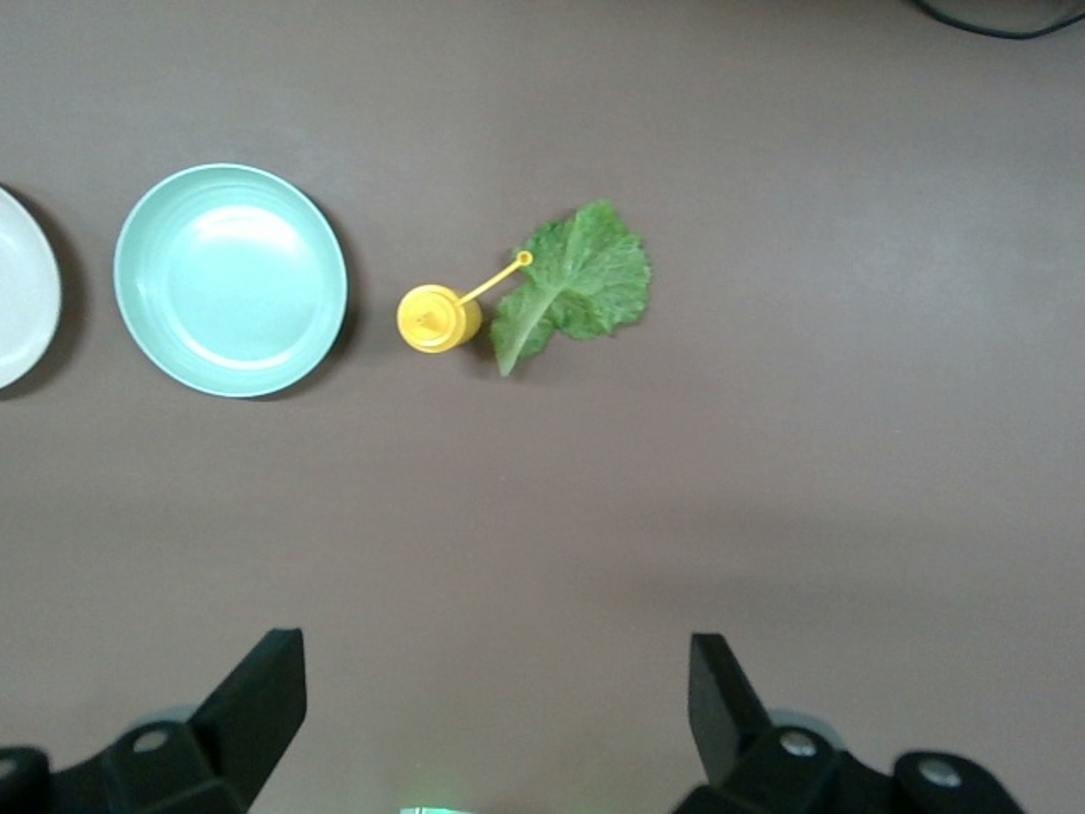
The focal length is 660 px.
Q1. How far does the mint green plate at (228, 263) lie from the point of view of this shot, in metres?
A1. Roughly 0.582 metres.

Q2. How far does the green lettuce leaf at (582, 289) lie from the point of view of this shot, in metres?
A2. Roughly 0.576 metres.

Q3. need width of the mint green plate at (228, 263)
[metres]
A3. Roughly 0.199 metres.

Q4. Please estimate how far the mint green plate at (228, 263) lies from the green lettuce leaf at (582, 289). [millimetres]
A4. Roughly 317 millimetres.

